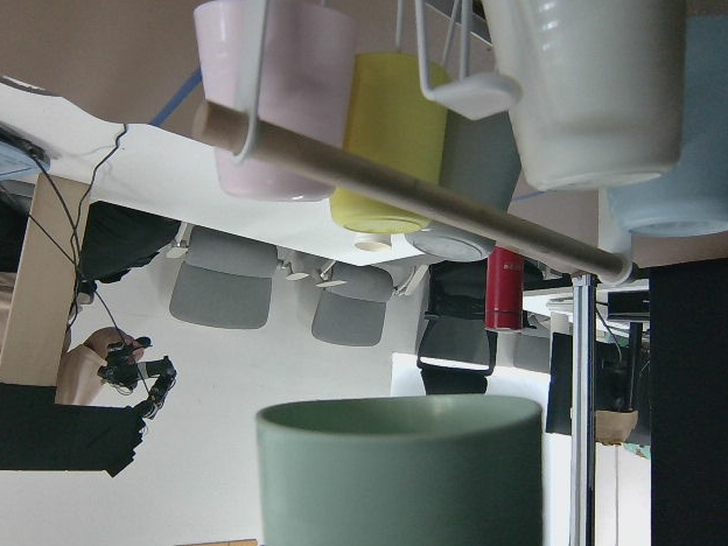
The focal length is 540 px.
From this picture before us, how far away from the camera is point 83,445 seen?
1.029 meters

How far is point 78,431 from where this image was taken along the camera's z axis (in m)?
1.028

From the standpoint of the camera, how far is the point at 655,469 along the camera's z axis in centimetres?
91.8

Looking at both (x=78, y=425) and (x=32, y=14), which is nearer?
(x=32, y=14)

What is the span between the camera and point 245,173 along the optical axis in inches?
9.62

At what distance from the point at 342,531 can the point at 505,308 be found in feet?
2.909

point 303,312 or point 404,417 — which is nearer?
point 404,417

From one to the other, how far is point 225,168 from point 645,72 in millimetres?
177

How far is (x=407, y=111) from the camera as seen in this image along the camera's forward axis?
0.279 meters

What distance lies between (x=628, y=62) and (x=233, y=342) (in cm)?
260.2

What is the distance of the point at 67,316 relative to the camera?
3.422ft

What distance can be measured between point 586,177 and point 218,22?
0.164m

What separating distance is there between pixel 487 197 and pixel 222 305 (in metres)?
2.271

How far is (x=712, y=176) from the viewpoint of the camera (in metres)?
0.231

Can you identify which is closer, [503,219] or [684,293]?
[503,219]

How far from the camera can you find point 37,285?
3.346 ft

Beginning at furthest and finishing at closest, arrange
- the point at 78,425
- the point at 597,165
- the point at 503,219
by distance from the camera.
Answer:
the point at 78,425
the point at 503,219
the point at 597,165

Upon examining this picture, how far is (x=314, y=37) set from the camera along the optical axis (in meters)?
0.230

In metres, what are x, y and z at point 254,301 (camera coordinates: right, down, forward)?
(-0.512, 0.134, 2.544)

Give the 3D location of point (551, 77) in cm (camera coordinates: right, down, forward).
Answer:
(7.0, -7.3, 20.4)

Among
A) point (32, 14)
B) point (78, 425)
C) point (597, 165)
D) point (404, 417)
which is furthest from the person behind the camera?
point (78, 425)

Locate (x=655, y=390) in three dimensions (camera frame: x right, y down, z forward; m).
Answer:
(0.505, 0.203, 0.941)

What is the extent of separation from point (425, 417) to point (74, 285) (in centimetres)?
106.2
